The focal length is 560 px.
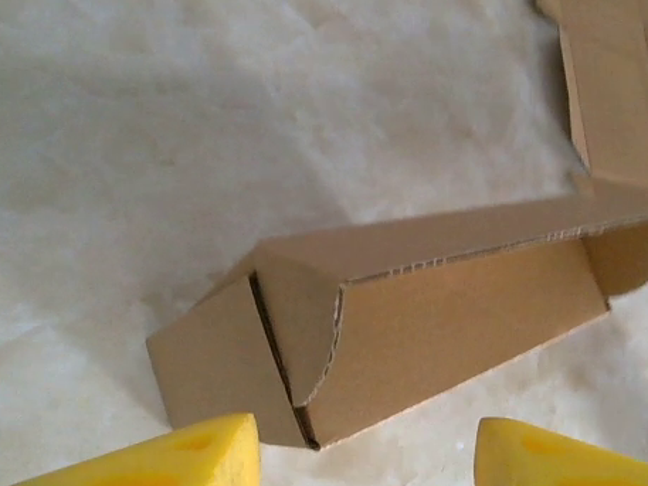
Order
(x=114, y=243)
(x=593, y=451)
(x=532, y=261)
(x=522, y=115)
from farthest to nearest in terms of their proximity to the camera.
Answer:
(x=522, y=115) → (x=114, y=243) → (x=532, y=261) → (x=593, y=451)

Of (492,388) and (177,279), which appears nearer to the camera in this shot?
(177,279)

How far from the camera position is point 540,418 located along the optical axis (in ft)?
1.295

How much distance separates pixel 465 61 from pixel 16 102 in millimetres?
325

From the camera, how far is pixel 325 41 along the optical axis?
1.265ft

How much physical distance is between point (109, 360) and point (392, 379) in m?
0.164

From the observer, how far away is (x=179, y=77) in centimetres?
32.8

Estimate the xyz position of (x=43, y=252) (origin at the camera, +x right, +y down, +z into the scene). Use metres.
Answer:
(-0.133, 0.005, 0.274)

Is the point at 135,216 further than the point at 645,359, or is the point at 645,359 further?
the point at 645,359

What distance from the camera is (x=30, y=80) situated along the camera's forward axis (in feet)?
0.952

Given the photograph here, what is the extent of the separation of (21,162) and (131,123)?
2.26 inches

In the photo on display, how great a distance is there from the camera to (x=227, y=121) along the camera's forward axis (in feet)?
1.103

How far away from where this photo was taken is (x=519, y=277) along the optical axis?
20.5cm

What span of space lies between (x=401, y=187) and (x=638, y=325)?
0.266 m

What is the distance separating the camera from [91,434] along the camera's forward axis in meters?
0.264

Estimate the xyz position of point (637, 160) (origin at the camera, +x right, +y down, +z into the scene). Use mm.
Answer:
(311, -82, 530)

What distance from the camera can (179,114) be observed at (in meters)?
0.323

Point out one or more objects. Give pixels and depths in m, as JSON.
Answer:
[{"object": "box", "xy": [416, 306], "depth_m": 0.180}]
